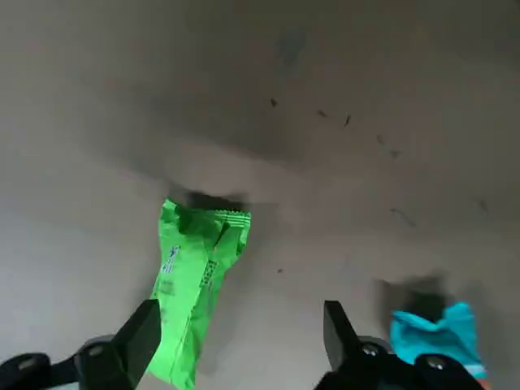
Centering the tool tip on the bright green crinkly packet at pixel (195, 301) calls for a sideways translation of 1.2 in to the left.
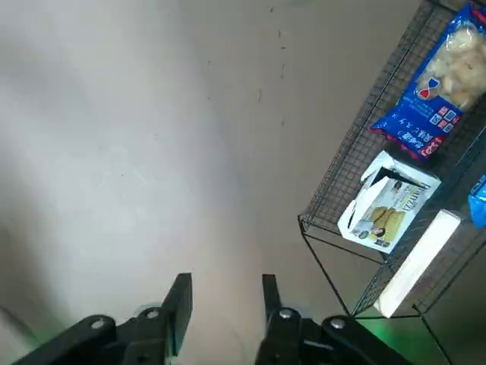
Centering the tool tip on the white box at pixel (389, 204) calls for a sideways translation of 9.5 in to the right.
